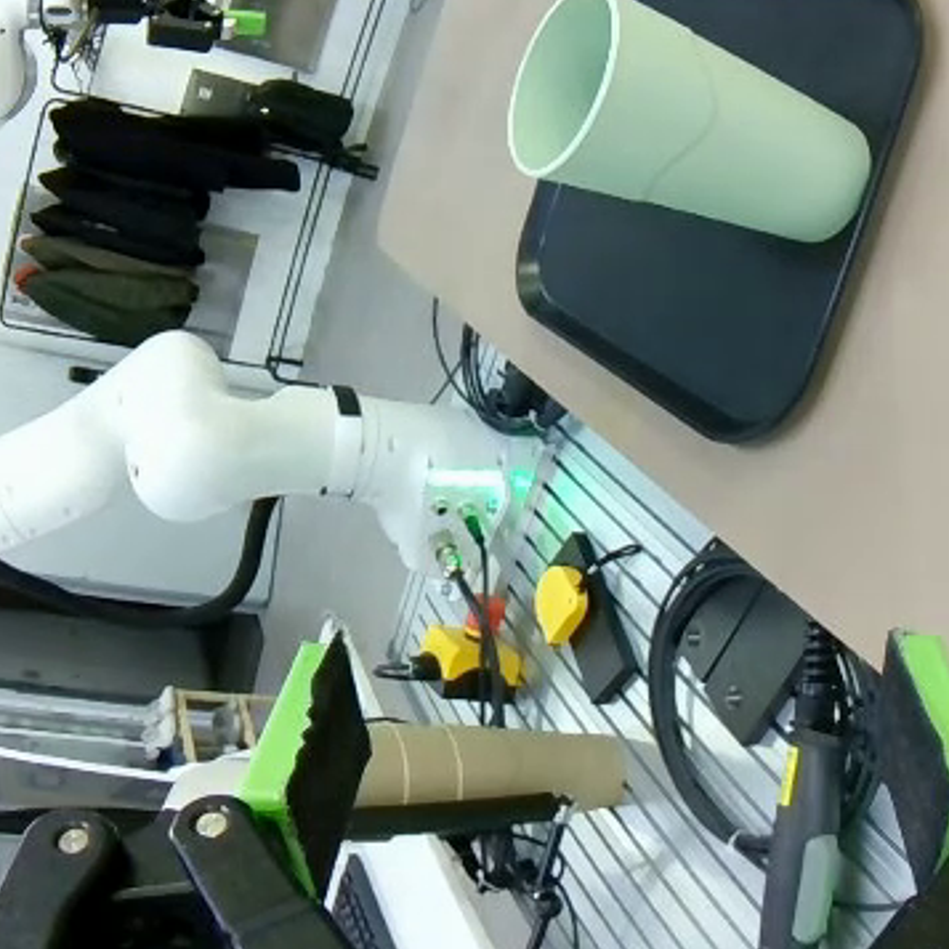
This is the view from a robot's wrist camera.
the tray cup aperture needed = 70 millimeters
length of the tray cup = 164 millimeters
